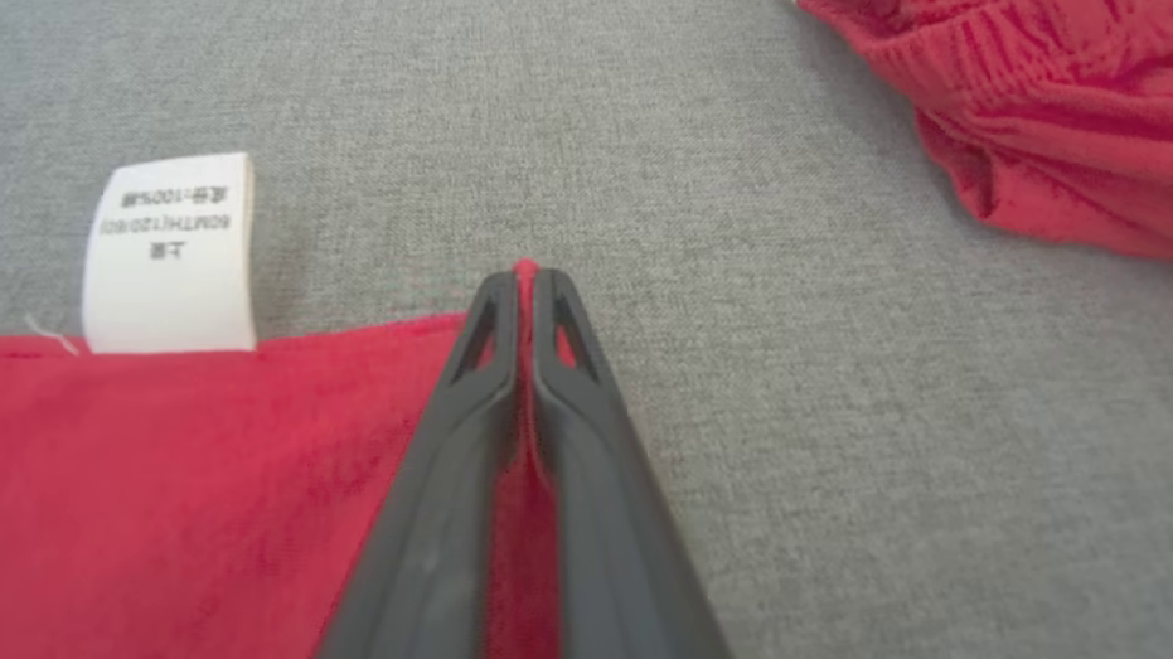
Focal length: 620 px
Q1. Give me the direct distance from the red garment at (x=1115, y=59) to the white care label at (x=169, y=240). Reply in plain English.
A1. As the crow flies, the red garment at (x=1115, y=59) to the white care label at (x=169, y=240) is 16.8 cm.

Q2. What's the minimum gripper opening that fits around the white care label? Reply in plain English.
A2. The physical width of the white care label comes out to 2.4 cm.

